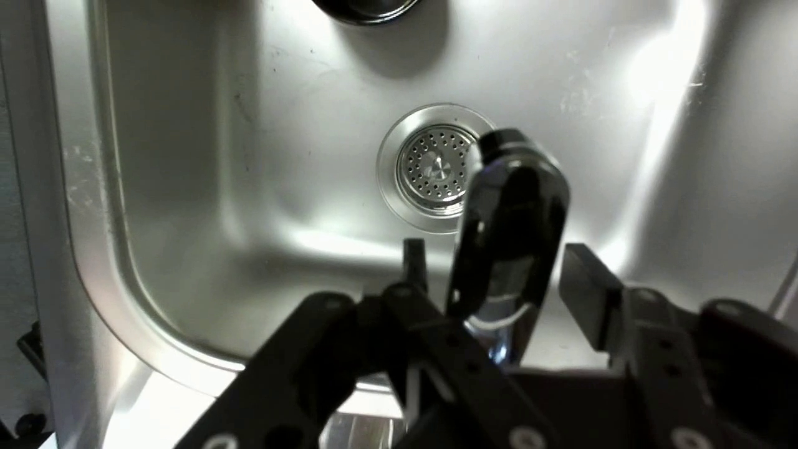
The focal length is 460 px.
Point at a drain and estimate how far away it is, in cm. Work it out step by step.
Pixel: (422, 161)
Edge pixels: (406, 220), (449, 103)
Span in the image = √((449 − 406)² + (220 − 103)²) = 125 px
Actual span ≈ 11.6 cm
Distance = focal length × actual span / span in the image = 460 × 11.6 / 125 = 42.7 cm
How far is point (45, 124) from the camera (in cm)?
25.9
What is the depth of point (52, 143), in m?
0.262
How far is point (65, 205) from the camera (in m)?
0.273
